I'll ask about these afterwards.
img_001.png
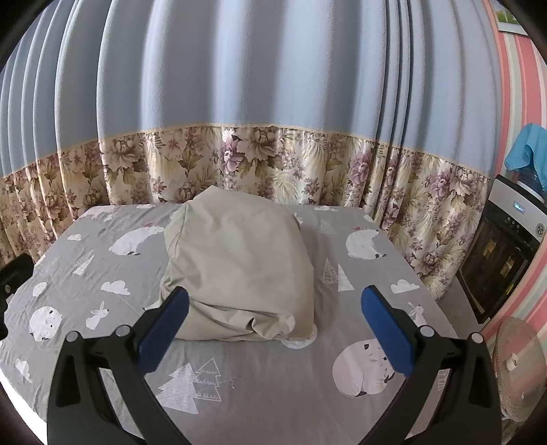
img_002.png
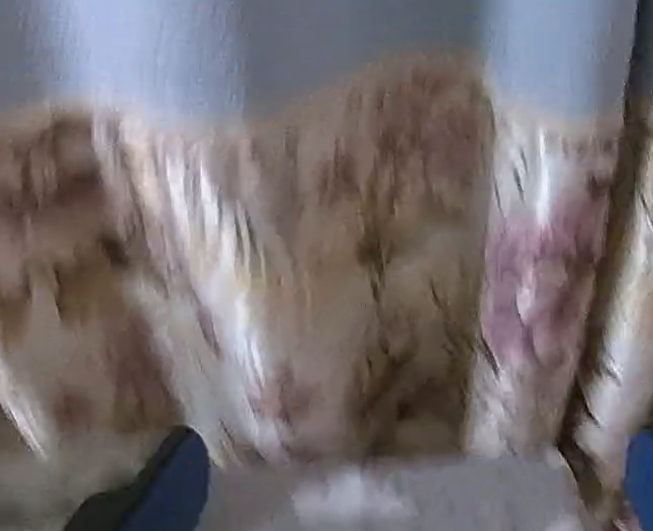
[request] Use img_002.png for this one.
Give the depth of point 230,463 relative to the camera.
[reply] about 0.440m
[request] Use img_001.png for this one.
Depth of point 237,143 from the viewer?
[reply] about 0.638m
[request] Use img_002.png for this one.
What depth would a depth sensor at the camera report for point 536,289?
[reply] about 0.321m
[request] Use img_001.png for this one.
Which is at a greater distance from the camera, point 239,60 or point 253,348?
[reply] point 239,60
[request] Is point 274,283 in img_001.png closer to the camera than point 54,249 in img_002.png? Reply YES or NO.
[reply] YES
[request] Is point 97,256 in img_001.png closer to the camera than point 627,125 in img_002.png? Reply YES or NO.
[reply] NO
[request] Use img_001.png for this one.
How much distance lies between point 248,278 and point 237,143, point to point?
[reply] about 0.484m
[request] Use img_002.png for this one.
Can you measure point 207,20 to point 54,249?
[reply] about 0.247m
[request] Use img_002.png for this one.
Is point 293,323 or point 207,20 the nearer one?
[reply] point 207,20
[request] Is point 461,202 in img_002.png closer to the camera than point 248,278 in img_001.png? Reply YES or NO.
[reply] NO
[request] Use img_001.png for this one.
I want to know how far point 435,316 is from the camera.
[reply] about 0.296m
